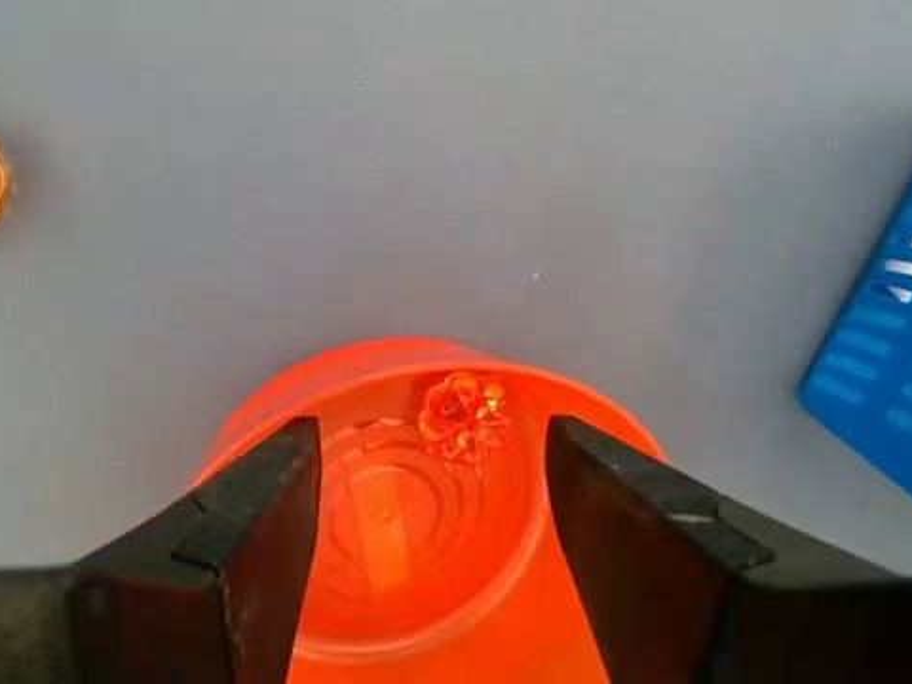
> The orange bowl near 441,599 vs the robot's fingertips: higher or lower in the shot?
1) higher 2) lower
2) lower
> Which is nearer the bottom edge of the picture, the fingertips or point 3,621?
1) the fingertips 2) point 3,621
2) point 3,621
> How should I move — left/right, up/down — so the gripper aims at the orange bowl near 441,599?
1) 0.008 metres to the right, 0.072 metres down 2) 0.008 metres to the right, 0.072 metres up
1) 0.008 metres to the right, 0.072 metres down
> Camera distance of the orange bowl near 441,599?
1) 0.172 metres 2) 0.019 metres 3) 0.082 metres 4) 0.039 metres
1) 0.172 metres
